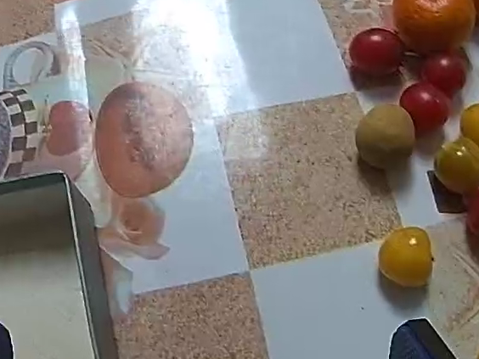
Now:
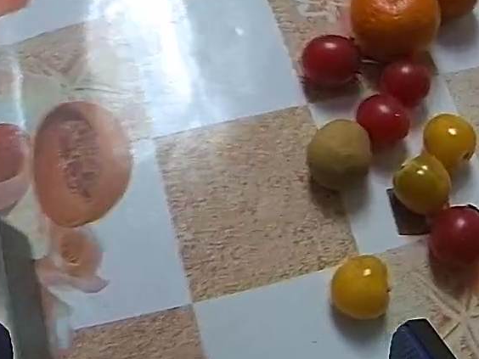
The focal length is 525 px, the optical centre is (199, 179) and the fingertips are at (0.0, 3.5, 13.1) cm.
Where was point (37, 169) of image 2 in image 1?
[100, 143]
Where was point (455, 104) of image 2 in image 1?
out of view
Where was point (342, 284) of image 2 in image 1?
[390, 253]
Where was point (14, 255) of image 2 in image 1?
[81, 221]
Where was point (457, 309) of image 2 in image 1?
out of view
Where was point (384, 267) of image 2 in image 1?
[428, 238]
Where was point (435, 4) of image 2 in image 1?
[471, 4]
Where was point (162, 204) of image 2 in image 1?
[222, 178]
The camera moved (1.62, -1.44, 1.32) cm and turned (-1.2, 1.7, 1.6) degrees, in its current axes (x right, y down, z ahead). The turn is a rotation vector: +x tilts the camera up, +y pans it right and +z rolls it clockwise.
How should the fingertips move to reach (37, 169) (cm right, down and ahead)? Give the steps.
In image 1: (100, 143)
Lens distortion: too large to triangulate
Depth by eye ≈ 20.3 cm
Right of the camera ≈ -6.5 cm
Down from the camera ≈ -0.4 cm
From the fingertips = (right, down, depth) - fingertips = (-6.5, -0.4, 20.3) - (0.0, 3.5, 13.1) = (-6.5, -3.9, 7.2) cm
Between the fingers? no
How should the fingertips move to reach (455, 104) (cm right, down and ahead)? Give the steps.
In image 1: out of view, so can't triangulate
Depth by eye ≈ 20.4 cm
Right of the camera ≈ 10.9 cm
Down from the camera ≈ -3.2 cm
From the fingertips = (right, down, depth) - fingertips = (10.9, -3.2, 20.4) - (0.0, 3.5, 13.1) = (10.9, -6.7, 7.3) cm
Between the fingers? no
